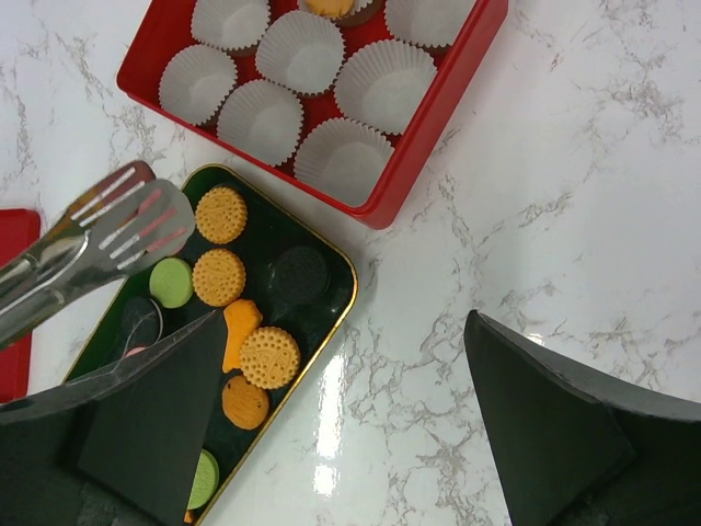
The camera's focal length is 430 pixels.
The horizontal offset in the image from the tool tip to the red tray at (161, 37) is 0.15 metres to the left.
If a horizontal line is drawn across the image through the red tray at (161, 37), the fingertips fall below it.
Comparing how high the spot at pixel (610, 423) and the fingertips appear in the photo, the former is lower.
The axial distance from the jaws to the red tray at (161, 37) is 0.30 metres.
